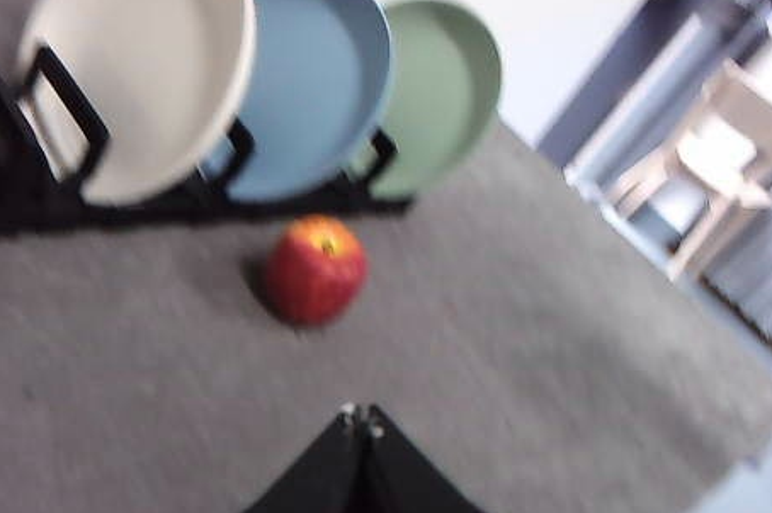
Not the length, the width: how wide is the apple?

65 millimetres.

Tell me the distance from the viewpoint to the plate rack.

485 millimetres.

